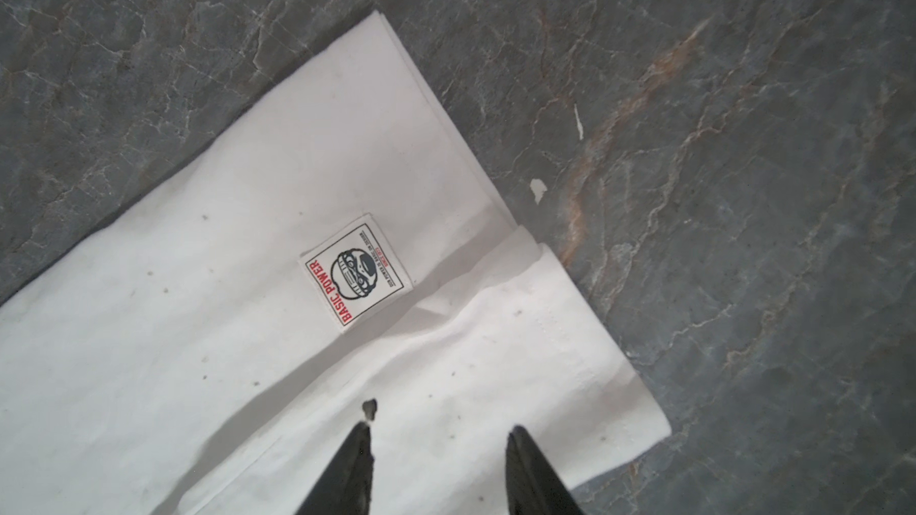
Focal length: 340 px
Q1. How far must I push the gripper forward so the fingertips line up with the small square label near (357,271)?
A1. 8.3 cm.

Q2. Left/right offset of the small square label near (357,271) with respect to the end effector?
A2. Left 3.9 cm.

